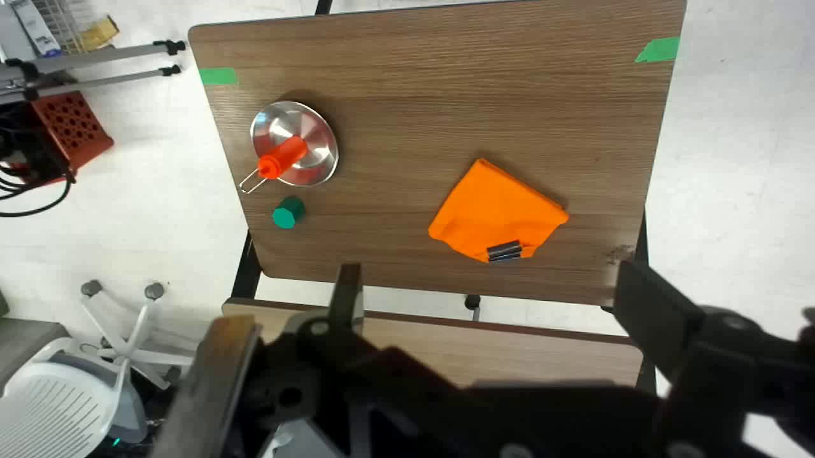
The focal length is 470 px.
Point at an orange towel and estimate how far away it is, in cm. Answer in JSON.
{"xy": [496, 212], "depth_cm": 67.4}
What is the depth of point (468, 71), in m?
0.599
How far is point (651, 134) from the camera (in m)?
0.584
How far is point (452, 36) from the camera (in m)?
0.580
